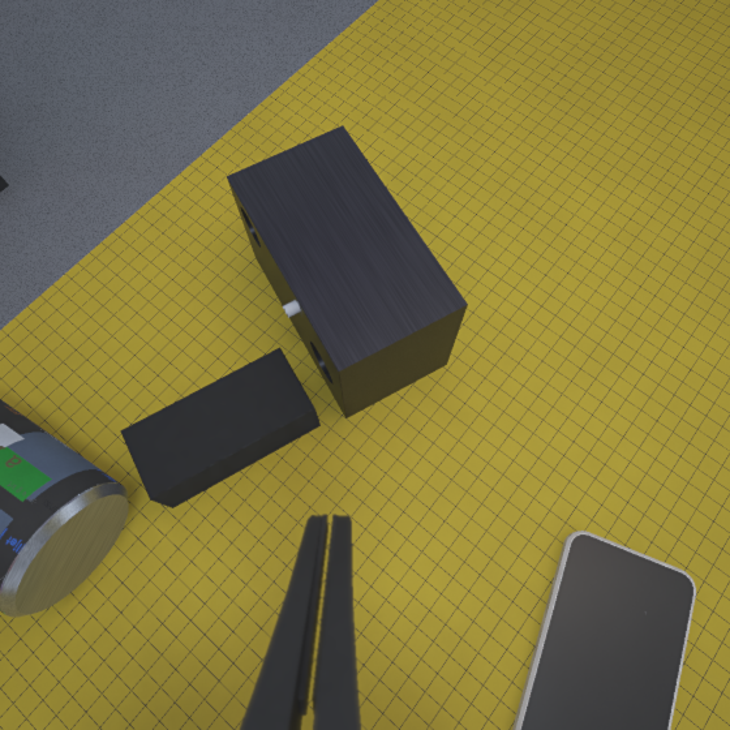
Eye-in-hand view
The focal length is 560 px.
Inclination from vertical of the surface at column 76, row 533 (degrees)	0 deg
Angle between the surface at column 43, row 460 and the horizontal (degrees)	50 deg
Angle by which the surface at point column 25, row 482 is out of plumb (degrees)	61 deg
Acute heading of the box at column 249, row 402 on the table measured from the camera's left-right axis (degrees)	30 deg
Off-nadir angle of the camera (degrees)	21 deg
